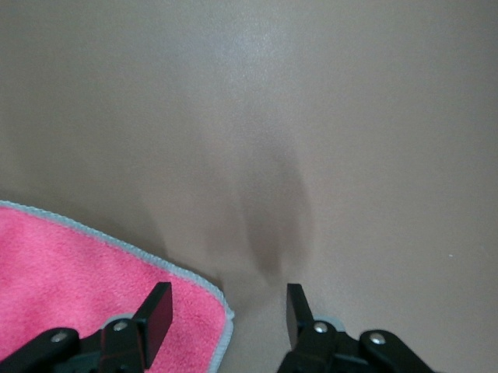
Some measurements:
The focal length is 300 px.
**Question:** Looking at the image, how far left or right of the fingertips is the towel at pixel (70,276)? Answer in mm.
**Answer:** 87 mm left.

**Question:** In the gripper's own coordinates, how far up or down is the towel from its approach axis? Answer in mm.
**Answer:** 12 mm up.

